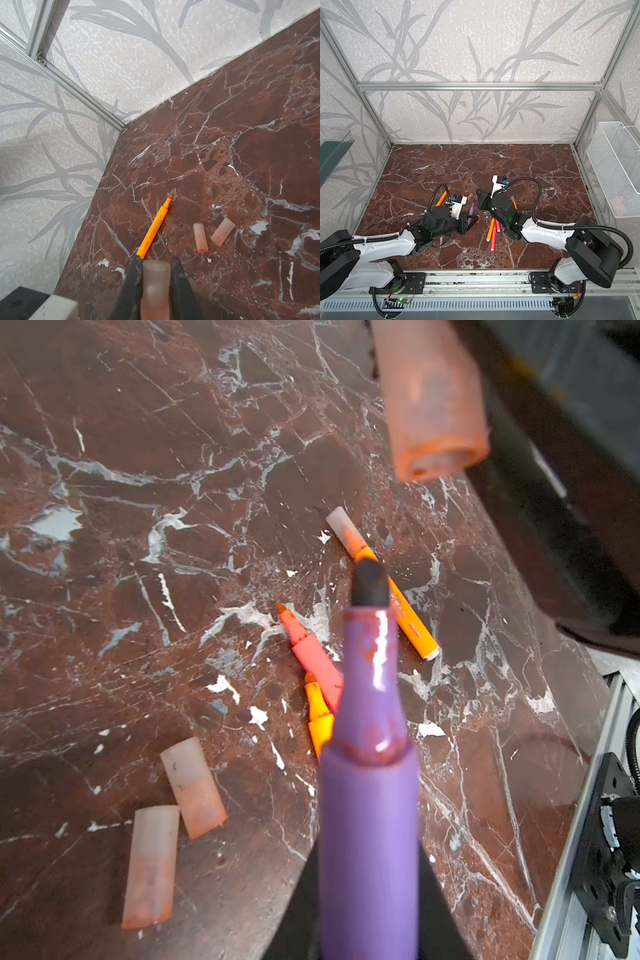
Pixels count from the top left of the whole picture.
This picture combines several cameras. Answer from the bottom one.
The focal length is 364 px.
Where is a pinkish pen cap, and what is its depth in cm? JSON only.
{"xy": [432, 397], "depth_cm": 5.3}
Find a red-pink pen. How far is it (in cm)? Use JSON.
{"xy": [317, 657], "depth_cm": 21.5}
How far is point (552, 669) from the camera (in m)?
0.45
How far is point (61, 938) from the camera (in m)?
0.12
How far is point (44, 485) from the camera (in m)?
0.17
